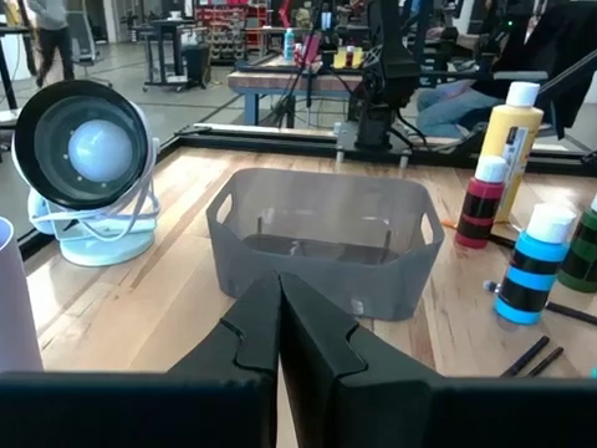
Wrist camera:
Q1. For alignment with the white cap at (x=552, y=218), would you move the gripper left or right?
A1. right

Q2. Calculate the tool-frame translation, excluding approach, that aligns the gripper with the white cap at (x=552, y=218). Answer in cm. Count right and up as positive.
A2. 22.5, -4.1

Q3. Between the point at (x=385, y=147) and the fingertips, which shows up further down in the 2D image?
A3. the fingertips

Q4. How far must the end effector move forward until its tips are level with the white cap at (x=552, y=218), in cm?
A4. 19.0

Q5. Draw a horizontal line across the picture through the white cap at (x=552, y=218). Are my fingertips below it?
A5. yes

